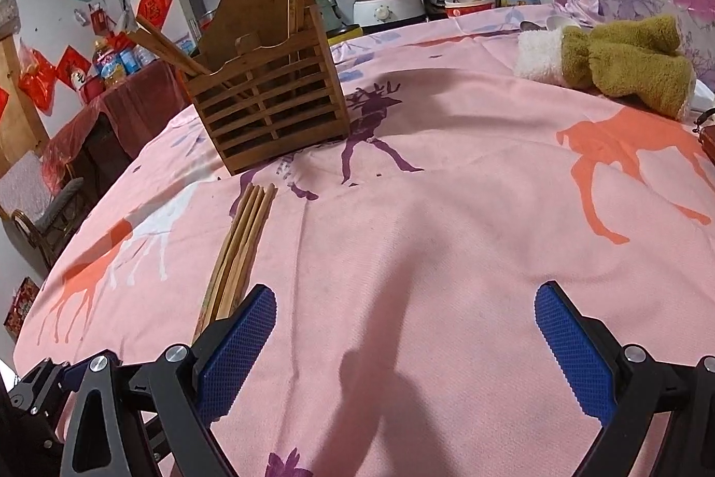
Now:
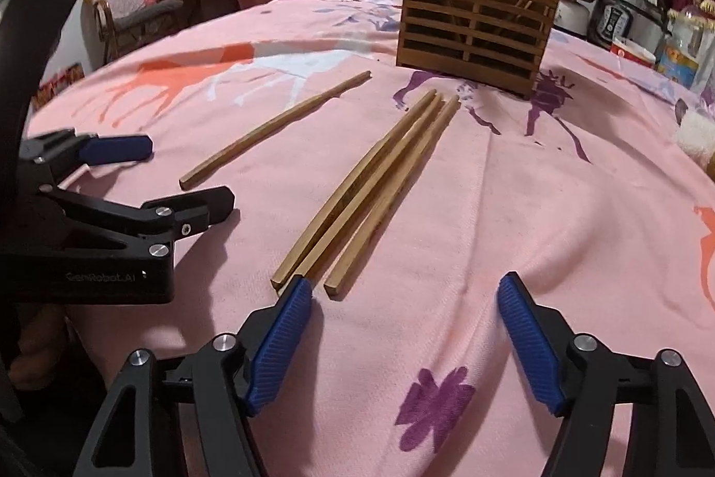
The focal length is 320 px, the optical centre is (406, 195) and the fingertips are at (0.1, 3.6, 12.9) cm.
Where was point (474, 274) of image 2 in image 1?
[300, 359]
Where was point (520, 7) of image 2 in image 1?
[294, 62]
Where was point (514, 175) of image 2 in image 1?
[330, 237]
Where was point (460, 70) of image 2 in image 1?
[280, 148]
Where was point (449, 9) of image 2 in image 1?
[240, 104]
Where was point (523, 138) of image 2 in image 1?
[341, 187]
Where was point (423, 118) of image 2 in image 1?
[241, 226]
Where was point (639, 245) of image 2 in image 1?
[479, 237]
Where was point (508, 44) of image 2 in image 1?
[303, 101]
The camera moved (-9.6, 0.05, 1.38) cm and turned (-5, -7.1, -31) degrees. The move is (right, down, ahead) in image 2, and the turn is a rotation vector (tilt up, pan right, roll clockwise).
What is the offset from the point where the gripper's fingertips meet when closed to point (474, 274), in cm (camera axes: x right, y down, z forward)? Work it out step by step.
In image 1: (300, 359)
Lens distortion: too large to triangulate
Estimated depth ≈ 13.5 cm
Right of the camera ≈ 3.0 cm
Down from the camera ≈ 3.5 cm
From the fingertips = (right, down, depth) − fingertips = (3.0, 3.5, 13.5) − (0.1, 3.6, 12.9) = (2.9, -0.1, 0.6) cm
Between the fingers? maybe
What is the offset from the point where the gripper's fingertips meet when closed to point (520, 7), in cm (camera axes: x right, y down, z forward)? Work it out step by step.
In image 1: (294, 62)
Lens distortion: too large to triangulate
Estimated depth ≈ 24.0 cm
Right of the camera ≈ 10.4 cm
Down from the camera ≈ -17.1 cm
From the fingertips = (right, down, depth) − fingertips = (10.4, -17.1, 24.0) − (0.1, 3.6, 12.9) = (10.3, -20.7, 11.1) cm
Between the fingers? no
